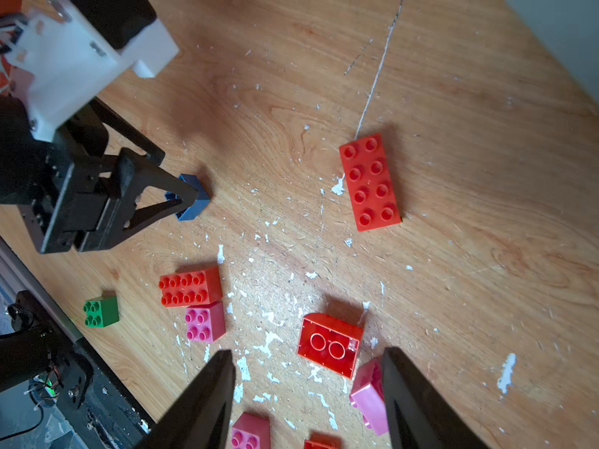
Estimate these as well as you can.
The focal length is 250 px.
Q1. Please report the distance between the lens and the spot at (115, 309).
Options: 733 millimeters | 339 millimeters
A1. 339 millimeters

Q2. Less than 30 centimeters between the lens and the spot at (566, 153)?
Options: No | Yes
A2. Yes

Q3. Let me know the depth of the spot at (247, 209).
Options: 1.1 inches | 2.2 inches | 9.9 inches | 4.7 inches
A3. 9.9 inches

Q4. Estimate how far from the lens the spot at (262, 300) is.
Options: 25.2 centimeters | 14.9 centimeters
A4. 25.2 centimeters

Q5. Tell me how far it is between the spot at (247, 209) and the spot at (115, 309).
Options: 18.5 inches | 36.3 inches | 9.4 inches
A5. 9.4 inches

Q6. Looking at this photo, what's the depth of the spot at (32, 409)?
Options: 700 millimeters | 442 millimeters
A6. 442 millimeters

